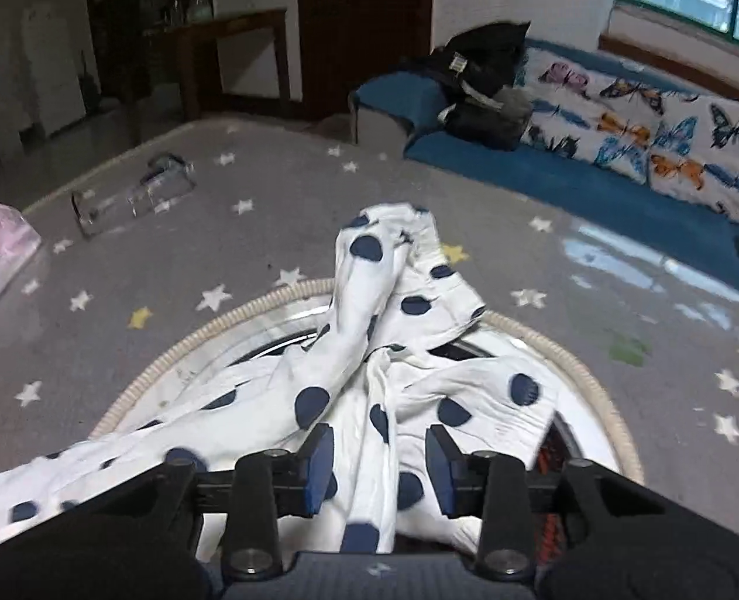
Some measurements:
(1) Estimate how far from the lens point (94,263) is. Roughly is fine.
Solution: 35cm
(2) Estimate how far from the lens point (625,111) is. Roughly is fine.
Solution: 132cm
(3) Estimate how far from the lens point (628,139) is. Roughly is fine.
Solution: 132cm
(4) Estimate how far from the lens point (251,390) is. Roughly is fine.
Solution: 19cm
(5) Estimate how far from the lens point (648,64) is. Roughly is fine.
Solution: 150cm
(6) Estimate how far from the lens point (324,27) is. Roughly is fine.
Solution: 228cm
